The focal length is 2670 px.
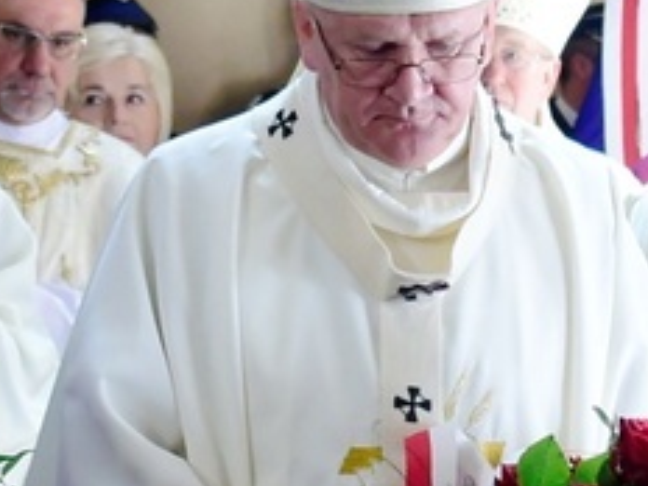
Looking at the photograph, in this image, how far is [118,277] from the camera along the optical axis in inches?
135

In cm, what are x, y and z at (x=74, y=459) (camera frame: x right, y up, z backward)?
(-31, -27, -332)

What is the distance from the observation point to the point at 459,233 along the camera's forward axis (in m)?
3.44

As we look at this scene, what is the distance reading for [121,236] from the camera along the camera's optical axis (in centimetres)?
349

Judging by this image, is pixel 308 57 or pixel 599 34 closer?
pixel 308 57

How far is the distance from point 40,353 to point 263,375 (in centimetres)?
137

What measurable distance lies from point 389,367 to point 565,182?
1.25ft

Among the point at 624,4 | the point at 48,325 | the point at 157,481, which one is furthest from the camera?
the point at 624,4

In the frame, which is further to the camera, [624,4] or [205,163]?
[624,4]

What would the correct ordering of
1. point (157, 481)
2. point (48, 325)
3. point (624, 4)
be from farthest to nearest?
point (624, 4)
point (48, 325)
point (157, 481)

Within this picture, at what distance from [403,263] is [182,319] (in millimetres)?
294

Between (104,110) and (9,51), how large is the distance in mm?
1107

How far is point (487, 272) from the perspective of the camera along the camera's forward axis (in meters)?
3.47

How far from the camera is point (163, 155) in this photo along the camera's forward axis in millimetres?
3564

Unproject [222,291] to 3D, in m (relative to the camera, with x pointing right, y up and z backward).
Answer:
(-0.13, -0.06, -3.41)

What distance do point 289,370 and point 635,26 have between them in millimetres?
5333

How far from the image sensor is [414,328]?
3401mm

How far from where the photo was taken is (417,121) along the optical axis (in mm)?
3331

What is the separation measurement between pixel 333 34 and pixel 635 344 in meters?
0.58

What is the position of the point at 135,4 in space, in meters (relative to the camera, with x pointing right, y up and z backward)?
(-0.53, 0.67, -7.43)

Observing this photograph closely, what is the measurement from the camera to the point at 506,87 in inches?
241

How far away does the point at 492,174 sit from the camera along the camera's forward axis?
3.49 m

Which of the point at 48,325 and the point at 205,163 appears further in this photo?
the point at 48,325
